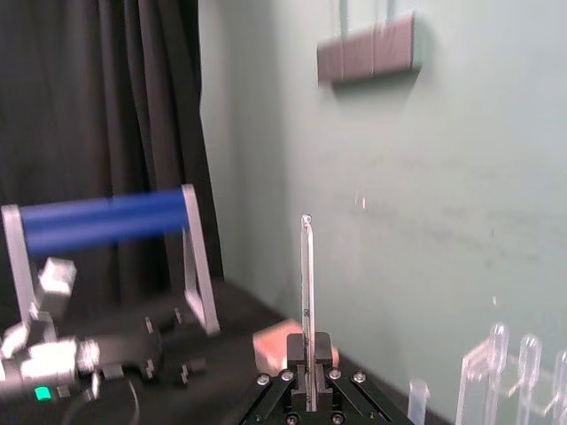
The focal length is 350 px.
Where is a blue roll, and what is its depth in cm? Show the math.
Pixel: (66, 226)
Opposite edges: (102, 198), (107, 243)
Size in pixels = √((107 − 102)² + (243 − 198)²) = 45 px
Physical size ≈ 7.8 cm
Depth = focal length × physical size ÷ size in pixels = 350 × 7.8 ÷ 45 = 60.7 cm
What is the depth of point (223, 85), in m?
1.295
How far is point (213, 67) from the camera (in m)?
1.334
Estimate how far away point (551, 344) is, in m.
0.573
